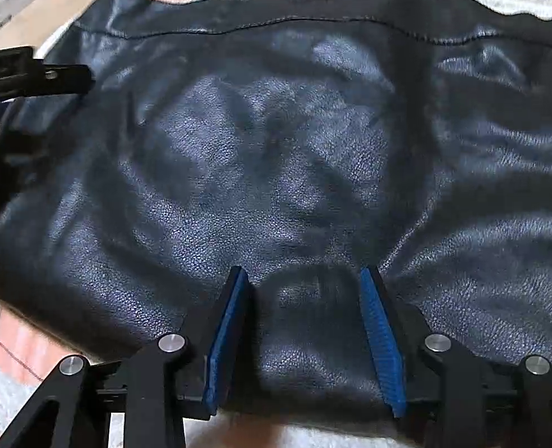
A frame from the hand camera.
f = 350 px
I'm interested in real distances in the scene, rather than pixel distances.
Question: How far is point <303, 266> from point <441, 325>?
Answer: Approximately 49 mm

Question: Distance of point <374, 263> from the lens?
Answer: Approximately 111 mm

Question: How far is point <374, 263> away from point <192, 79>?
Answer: Approximately 128 mm

